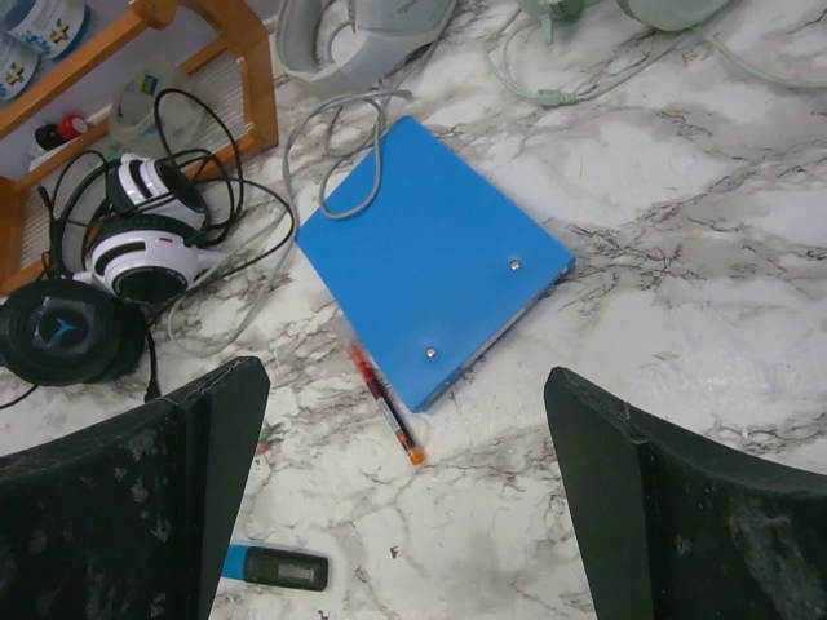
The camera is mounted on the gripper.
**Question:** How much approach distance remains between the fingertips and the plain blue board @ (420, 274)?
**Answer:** About 202mm along the axis.

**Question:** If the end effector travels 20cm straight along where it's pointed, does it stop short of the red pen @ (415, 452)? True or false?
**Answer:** false

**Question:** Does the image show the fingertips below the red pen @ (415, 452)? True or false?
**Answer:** False.

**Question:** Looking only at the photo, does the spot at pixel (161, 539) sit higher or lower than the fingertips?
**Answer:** In the photo, the spot at pixel (161, 539) appears lower than the fingertips.

